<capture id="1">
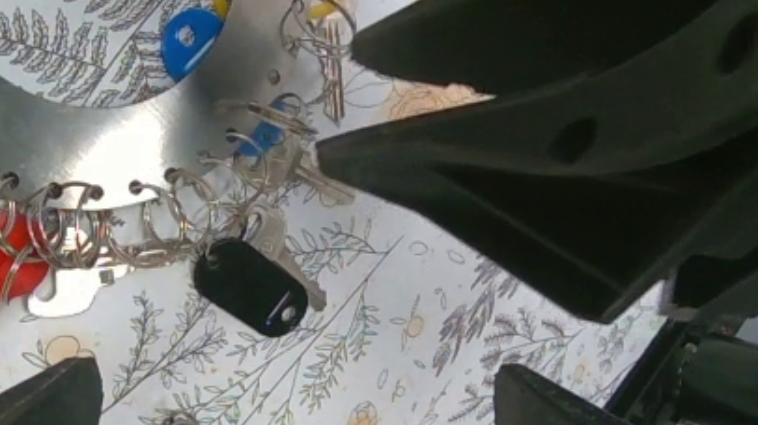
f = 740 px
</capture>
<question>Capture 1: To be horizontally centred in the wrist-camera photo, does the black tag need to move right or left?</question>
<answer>Right.</answer>
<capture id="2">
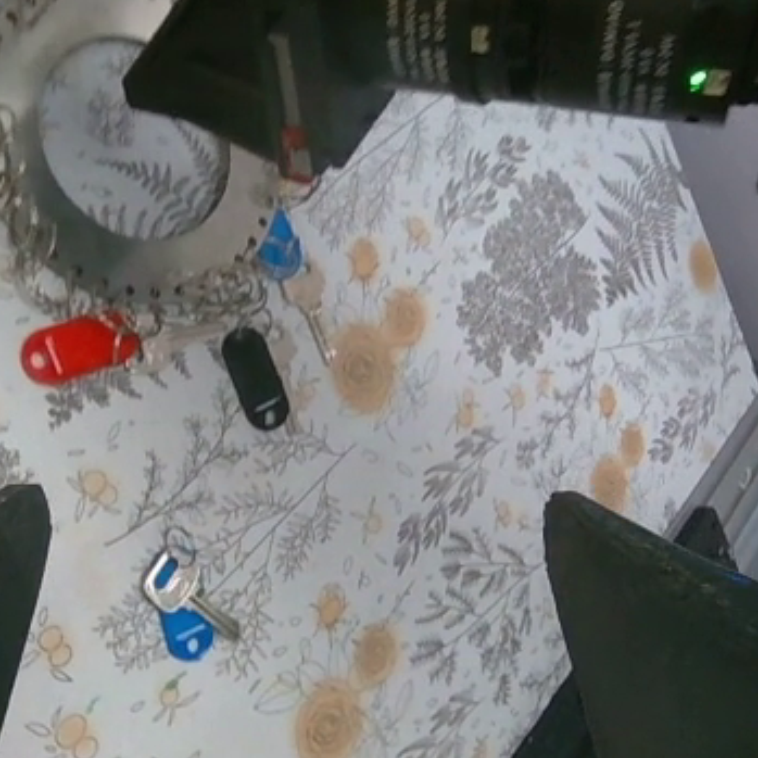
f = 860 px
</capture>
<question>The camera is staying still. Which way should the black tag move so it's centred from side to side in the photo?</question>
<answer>Right.</answer>
